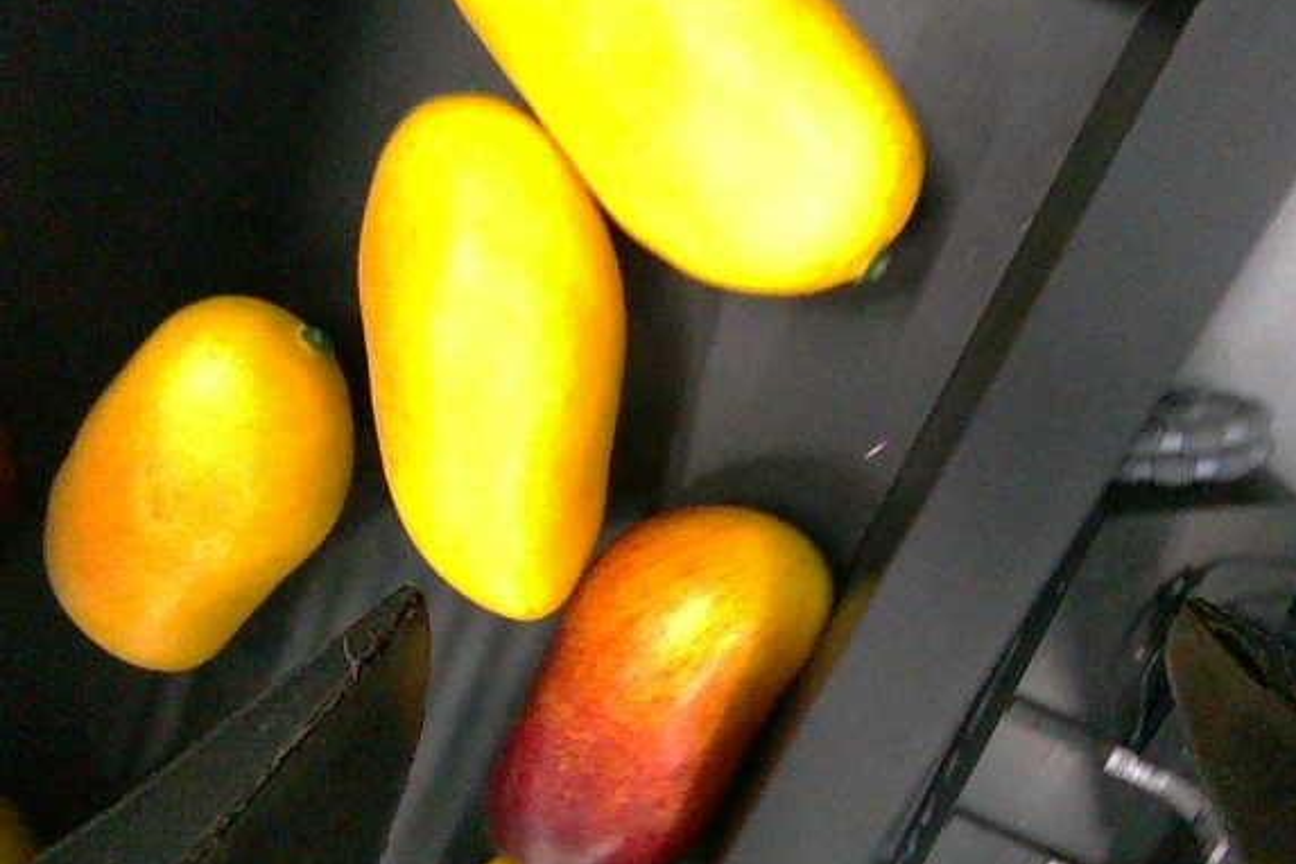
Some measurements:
How long is the mango in actual size? Round it.

12 centimetres

What's the actual width across the mango? Round it.

6 centimetres

Estimate the distance between the camera and the mango. Round it.

19 centimetres

